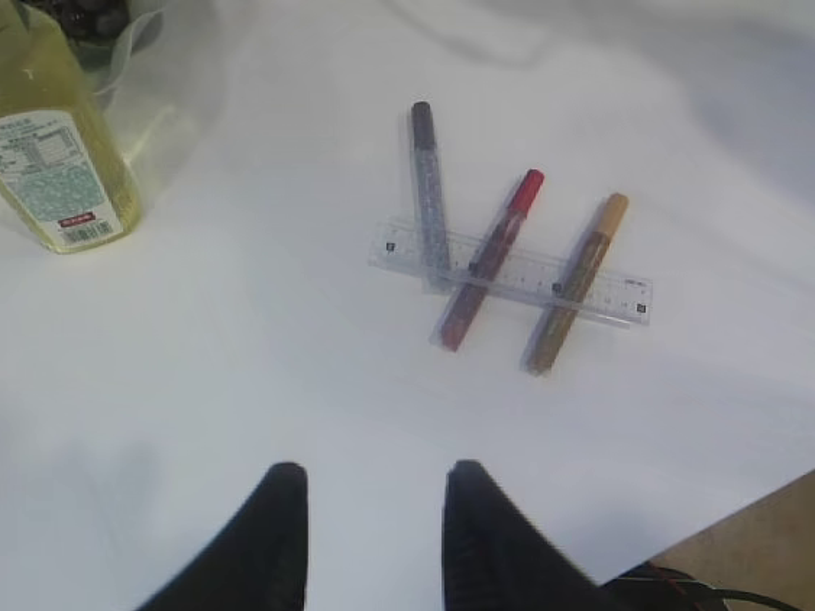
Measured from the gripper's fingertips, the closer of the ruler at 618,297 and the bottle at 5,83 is the bottle.
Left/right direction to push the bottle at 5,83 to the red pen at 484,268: right.
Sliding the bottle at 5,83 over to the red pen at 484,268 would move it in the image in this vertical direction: down.
